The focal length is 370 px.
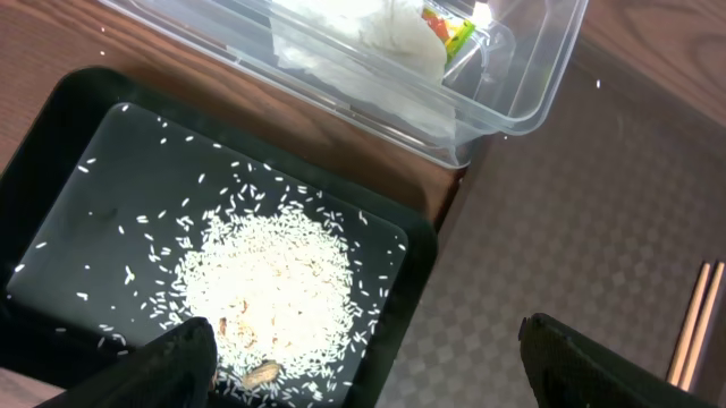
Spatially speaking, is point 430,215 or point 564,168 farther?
point 564,168

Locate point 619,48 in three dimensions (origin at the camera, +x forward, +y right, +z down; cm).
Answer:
(35.5, 24.8, -15.3)

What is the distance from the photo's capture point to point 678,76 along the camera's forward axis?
36.6 cm

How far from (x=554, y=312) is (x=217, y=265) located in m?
0.28

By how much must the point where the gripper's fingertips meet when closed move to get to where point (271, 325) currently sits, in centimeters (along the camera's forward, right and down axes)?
(17.9, -6.9, 5.7)

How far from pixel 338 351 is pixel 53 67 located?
0.30 meters

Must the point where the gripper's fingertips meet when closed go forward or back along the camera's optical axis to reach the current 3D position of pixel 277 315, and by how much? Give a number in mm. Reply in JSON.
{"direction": "forward", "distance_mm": 181}

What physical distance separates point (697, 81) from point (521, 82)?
267 mm

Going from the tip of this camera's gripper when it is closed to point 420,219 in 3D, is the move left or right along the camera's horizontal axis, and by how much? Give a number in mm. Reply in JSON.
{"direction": "right", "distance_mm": 40}

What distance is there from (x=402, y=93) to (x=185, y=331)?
0.683 ft

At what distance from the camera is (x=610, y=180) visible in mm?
338

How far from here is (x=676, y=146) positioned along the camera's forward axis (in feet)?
1.16

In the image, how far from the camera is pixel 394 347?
0.890 feet

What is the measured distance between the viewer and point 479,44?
31.4 centimetres

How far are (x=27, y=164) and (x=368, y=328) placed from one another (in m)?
0.26

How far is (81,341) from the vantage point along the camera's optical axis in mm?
252

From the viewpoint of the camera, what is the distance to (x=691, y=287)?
343 millimetres

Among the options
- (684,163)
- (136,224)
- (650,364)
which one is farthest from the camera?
(684,163)

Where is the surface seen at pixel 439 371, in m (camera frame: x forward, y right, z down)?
(0.295, 0.060, 0.134)

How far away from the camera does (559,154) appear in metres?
0.33

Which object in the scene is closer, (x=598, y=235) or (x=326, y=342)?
(x=326, y=342)

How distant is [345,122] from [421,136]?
63 millimetres

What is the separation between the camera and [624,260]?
333 mm

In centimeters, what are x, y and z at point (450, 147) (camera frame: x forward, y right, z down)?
(30.6, 7.1, -4.8)

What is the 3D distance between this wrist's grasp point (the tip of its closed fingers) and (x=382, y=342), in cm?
19.9

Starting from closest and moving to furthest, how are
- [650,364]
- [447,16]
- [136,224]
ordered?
[136,224] < [447,16] < [650,364]

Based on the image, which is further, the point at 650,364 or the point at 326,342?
the point at 650,364
